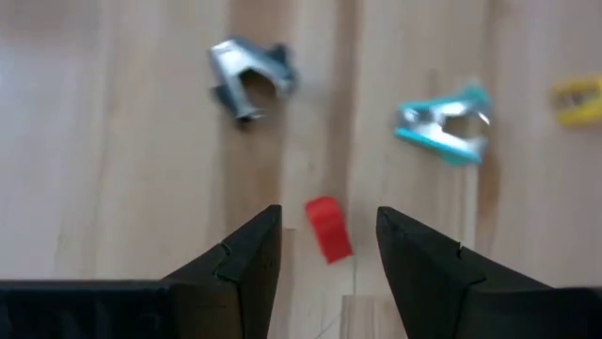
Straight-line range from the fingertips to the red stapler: 2.7 inches.
